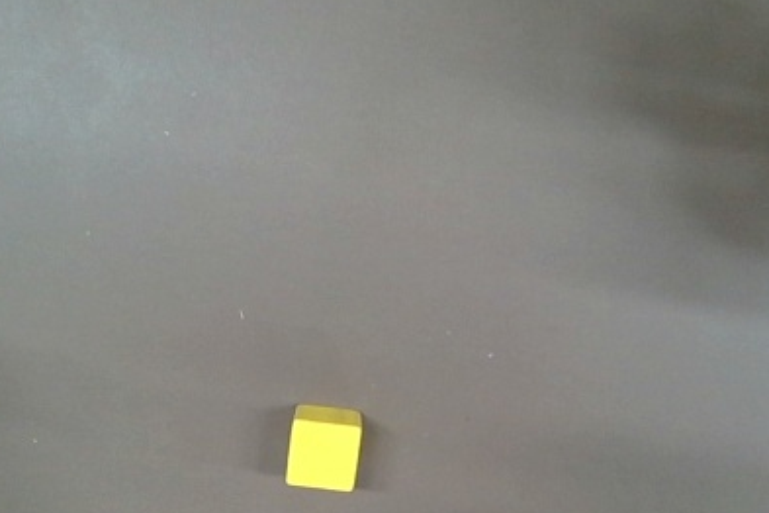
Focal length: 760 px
- More than 1 inch wide: is that true of the yellow block at (x=325, y=435)? Write 1 for yes and 0 for no.
= 1
